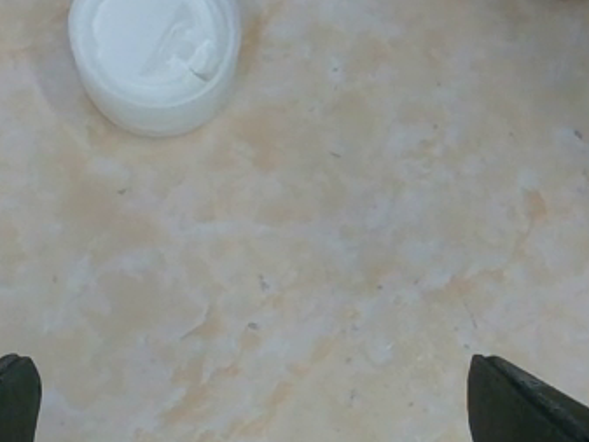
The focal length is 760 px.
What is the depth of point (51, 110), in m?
0.449
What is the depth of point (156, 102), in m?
0.408
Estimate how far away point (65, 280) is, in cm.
42.9
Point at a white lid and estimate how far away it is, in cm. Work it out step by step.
Pixel: (152, 18)
Opposite edges: (72, 41), (240, 41)
Span in the image = 240 - 72 = 168 px
Physical span ≈ 9.1 cm
Distance = focal length · physical span / span in the image = 760 · 9.1 / 168 = 41.2 cm
